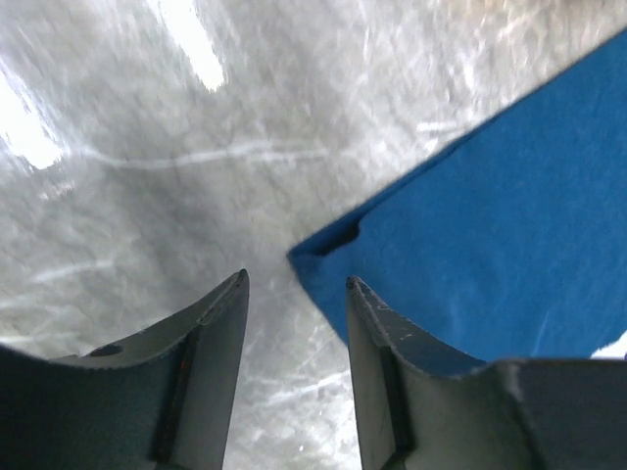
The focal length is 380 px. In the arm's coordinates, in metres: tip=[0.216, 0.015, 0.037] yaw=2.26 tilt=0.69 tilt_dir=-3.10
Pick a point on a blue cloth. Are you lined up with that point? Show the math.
Blue cloth: pixel (495, 245)
Going straight down, the gripper lands at: (269, 255)
Error right in the image ~ 0.144 m
Error up in the image ~ -0.017 m, after correcting for the viewing angle (in raw pixels, the point is above the landing spot)
Image right, in the arm's axes = (cos(yaw), sin(yaw)) = (cos(2.26), sin(2.26)) = (-0.636, 0.772)
Image up, in the arm's axes = (-sin(yaw), cos(yaw)) = (-0.772, -0.636)
Move = error right * image right + error up * image up = 0.144 * (-0.636, 0.772) + (-0.017) * (-0.772, -0.636) = (-0.078, 0.122) m
Target = tip + move = (0.216, 0.015) + (-0.078, 0.122) = (0.138, 0.137) m
Length of the move = sqrt((-0.078)**2 + 0.122**2) = 0.145 m
Lined up (within 0.02 m)? 0.145 >= 0.02, so no
